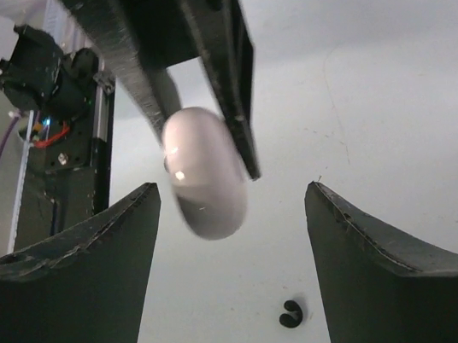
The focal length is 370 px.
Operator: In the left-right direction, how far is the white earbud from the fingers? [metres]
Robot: 0.011 m to the left
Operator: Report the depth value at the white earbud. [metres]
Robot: Approximately 0.132 m
